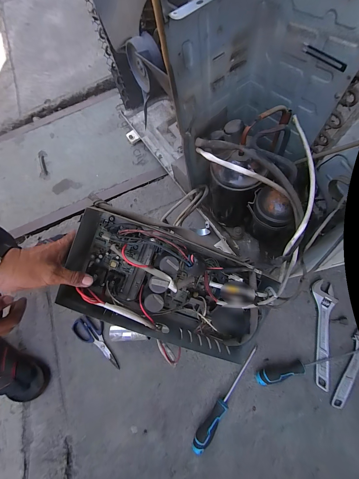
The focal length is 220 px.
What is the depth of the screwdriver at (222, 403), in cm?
49.6
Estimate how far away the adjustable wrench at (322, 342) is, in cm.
52.9
